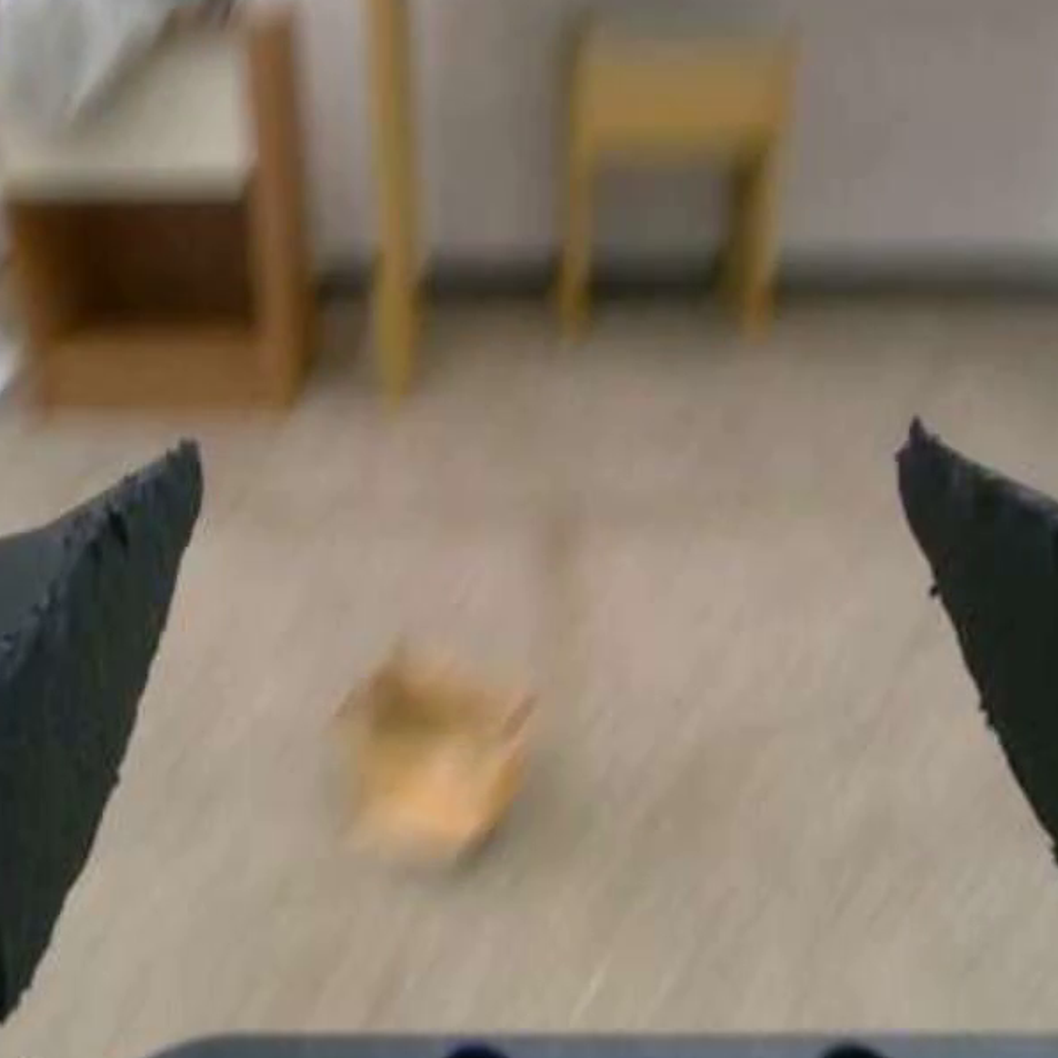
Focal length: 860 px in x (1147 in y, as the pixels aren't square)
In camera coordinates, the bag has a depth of 719 millimetres.
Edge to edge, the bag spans 154 millimetres.
